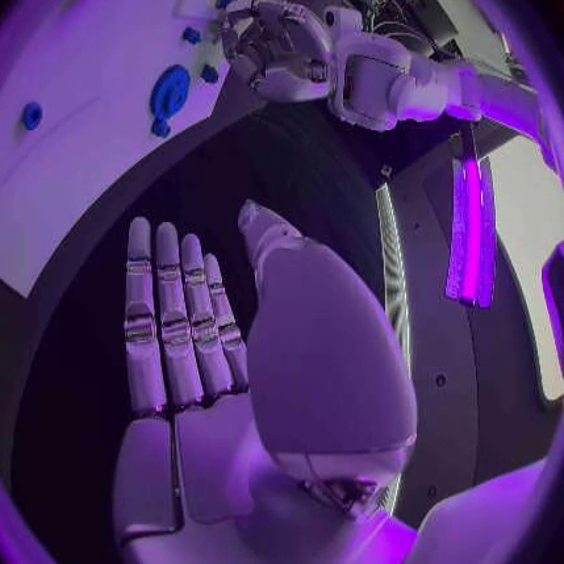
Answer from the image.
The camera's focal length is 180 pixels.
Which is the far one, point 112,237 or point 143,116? point 112,237
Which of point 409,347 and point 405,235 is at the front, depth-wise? point 409,347
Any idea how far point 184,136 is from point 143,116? approximately 17 cm
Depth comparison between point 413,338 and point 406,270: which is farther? point 406,270
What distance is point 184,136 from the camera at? approximately 28 cm
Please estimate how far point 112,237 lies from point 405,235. approximately 215 cm
